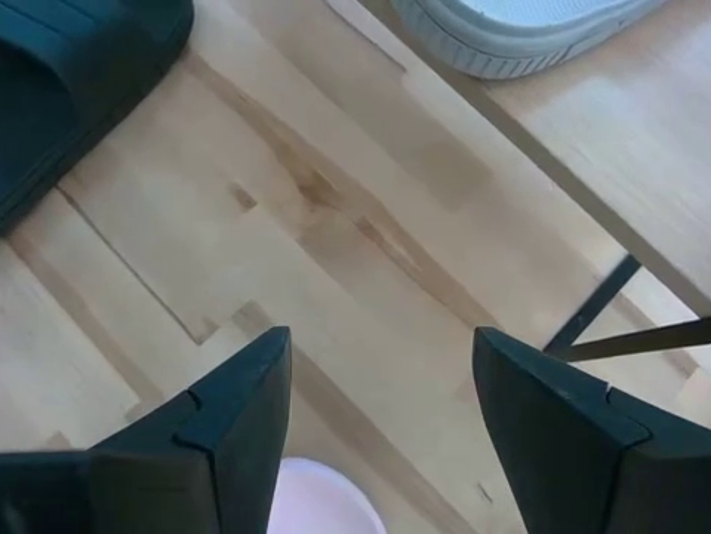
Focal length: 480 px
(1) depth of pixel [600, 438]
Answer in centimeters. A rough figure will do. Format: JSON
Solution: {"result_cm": 6}
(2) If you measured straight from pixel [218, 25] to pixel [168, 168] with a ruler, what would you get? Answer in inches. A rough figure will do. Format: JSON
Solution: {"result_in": 5}
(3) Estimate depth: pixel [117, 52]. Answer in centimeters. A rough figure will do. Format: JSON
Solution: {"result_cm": 29}
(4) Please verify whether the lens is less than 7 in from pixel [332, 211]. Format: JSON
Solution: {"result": false}
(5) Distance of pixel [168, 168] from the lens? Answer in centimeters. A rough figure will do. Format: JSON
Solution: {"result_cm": 31}
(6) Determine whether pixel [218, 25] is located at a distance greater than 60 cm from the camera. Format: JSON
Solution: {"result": false}
